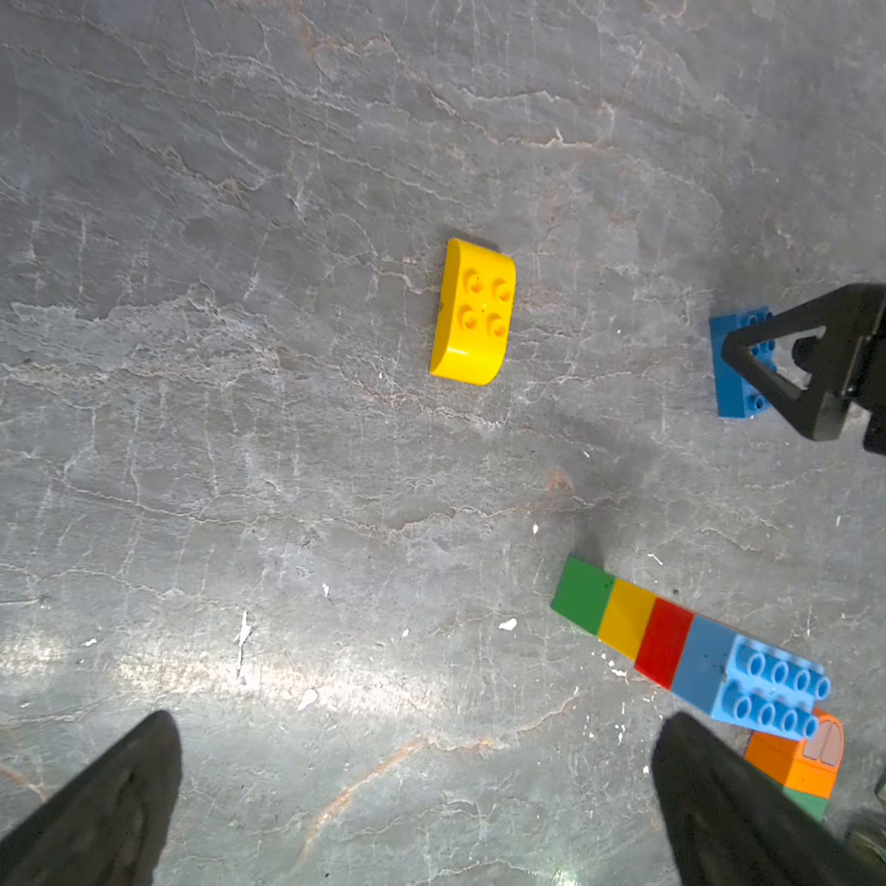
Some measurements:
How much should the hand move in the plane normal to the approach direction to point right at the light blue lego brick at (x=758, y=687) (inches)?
5.3 to the right; 3.1 down
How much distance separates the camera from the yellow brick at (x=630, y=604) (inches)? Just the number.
9.8
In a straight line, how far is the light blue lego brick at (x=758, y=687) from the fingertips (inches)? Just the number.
6.7
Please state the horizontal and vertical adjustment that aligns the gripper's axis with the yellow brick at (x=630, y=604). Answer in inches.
4.2 to the right; 3.5 down
